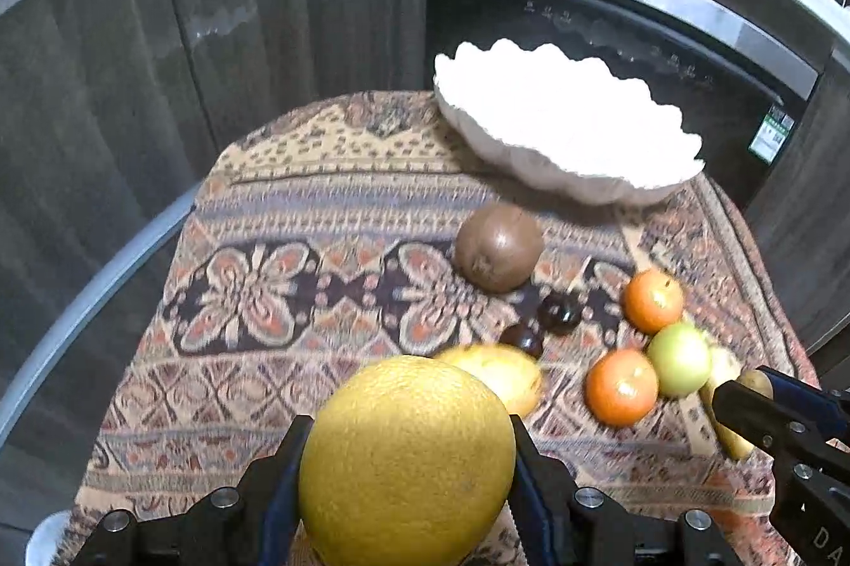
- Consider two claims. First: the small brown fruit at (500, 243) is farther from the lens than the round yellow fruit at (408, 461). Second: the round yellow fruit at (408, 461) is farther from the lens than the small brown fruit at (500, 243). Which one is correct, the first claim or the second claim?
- The first claim
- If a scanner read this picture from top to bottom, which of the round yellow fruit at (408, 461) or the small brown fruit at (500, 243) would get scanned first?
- The small brown fruit
